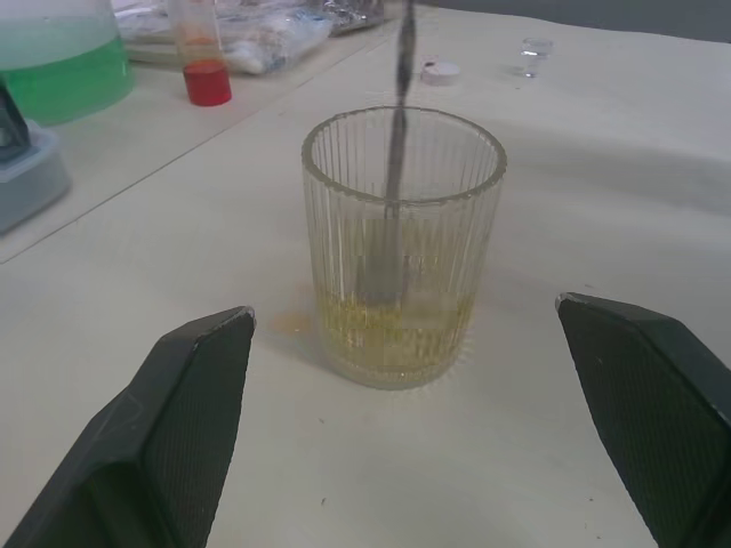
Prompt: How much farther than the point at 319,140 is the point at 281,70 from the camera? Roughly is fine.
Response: roughly 290mm

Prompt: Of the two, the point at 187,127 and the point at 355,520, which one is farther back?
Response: the point at 187,127

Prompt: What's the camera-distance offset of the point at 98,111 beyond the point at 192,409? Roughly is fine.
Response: roughly 315mm

